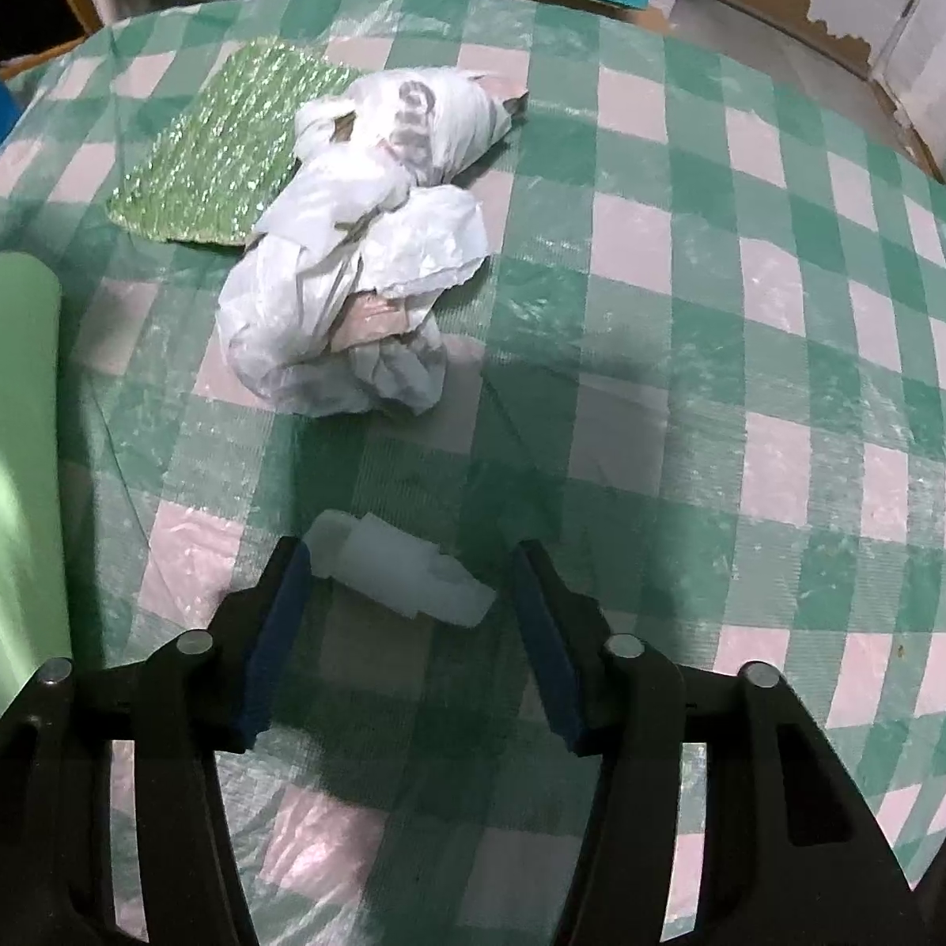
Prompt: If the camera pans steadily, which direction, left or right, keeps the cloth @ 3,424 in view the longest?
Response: left

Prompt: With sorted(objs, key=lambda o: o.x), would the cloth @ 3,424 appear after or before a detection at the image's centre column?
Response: before

